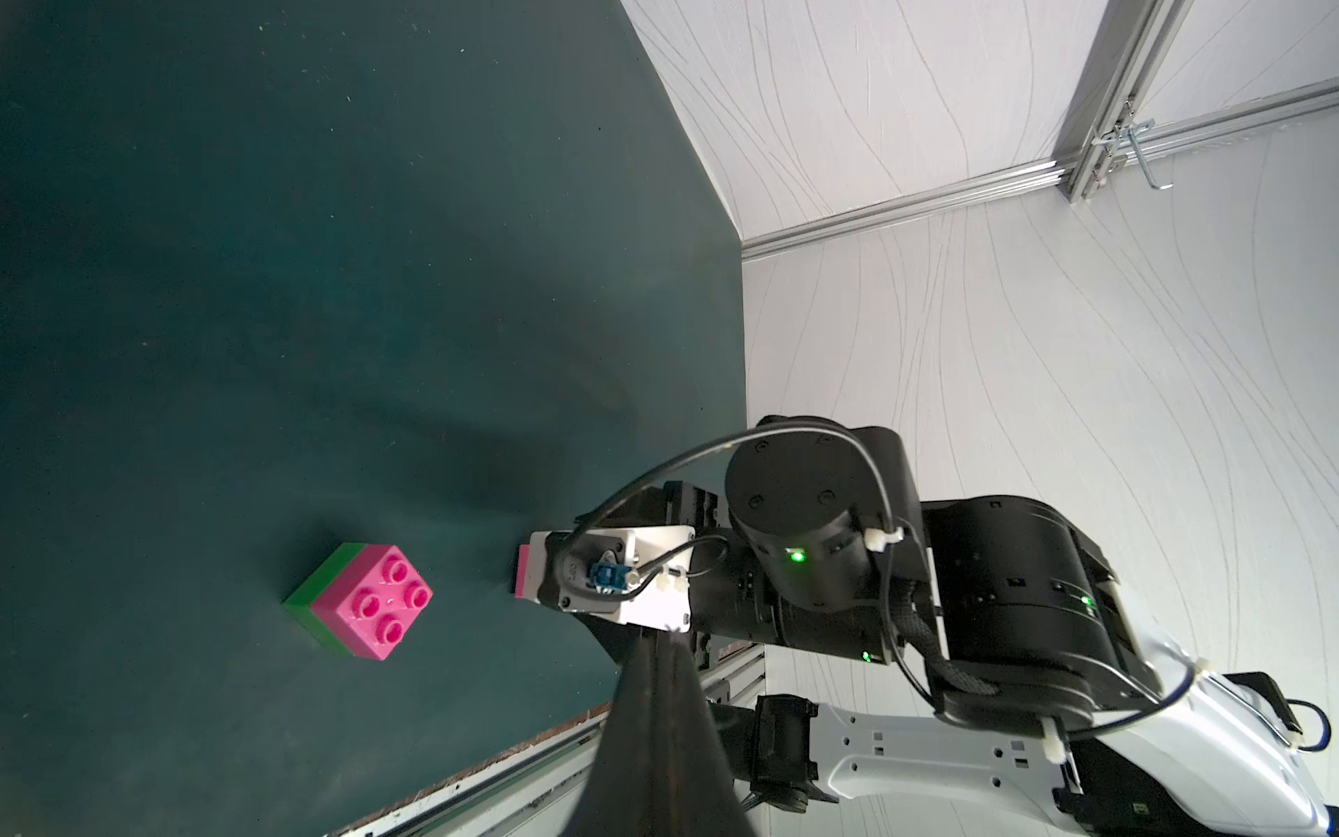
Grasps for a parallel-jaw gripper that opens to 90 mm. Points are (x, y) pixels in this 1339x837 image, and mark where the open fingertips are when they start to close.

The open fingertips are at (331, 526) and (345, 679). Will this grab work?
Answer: Yes

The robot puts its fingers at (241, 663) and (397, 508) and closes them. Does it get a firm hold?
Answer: Yes

